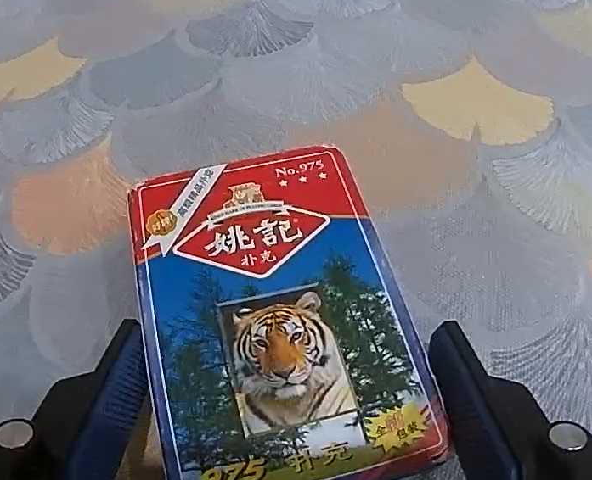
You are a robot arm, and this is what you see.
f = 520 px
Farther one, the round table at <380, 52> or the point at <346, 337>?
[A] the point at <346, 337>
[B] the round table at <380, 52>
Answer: B
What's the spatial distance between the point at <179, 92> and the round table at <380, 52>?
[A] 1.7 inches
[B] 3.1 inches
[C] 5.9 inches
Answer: B
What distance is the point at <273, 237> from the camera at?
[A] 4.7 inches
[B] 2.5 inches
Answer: A
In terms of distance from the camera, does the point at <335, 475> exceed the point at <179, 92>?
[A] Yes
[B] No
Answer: B
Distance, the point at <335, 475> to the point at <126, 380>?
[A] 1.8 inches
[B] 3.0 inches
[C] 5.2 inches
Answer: A
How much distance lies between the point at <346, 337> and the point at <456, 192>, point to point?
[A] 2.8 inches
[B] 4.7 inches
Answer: A
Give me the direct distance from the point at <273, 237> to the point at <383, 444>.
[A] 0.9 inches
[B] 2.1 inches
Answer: B
